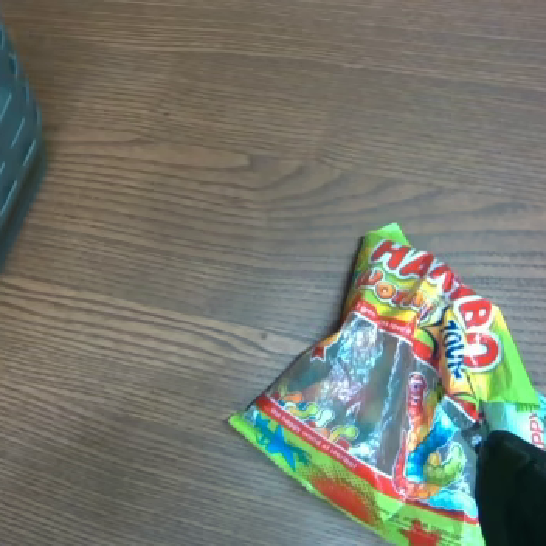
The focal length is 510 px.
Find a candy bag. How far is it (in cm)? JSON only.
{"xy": [363, 421], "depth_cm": 26.6}
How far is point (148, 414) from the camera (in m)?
0.31
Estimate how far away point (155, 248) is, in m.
0.35
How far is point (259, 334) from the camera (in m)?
0.32
